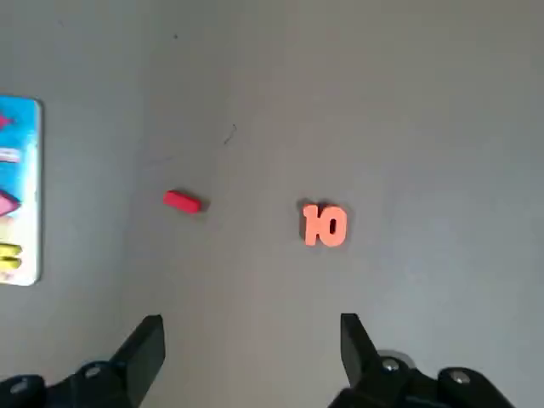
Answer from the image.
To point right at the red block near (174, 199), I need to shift 0.08 m left and 0.04 m up.
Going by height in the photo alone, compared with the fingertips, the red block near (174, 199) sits higher.
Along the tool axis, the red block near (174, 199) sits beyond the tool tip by 0.15 m.
